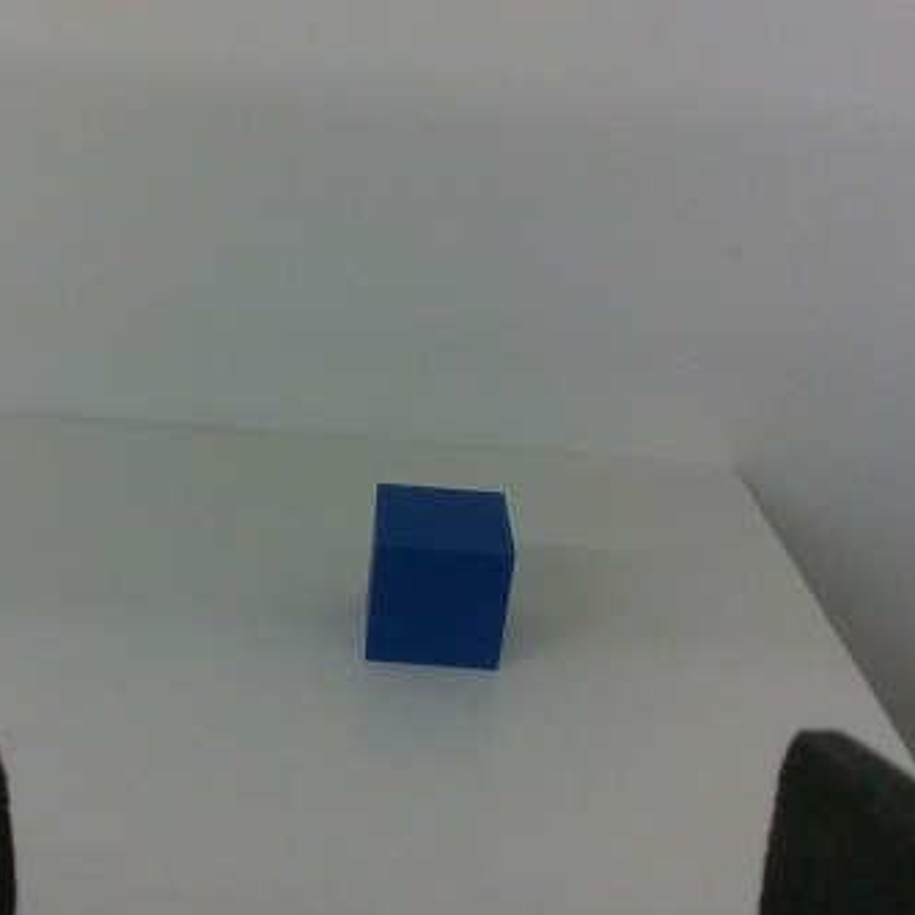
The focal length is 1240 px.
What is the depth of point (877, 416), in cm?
64.5
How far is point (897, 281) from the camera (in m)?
0.614
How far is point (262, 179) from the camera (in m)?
0.599
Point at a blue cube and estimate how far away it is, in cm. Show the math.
Pixel: (443, 537)
Edges: (434, 662), (448, 490)
Apparent size = √((448 − 434)² + (662 − 490)²) = 173 px
Physical size ≈ 6.5 cm
Depth = focal length × physical size ÷ apparent size = 1240 × 6.5 ÷ 173 = 46.6 cm
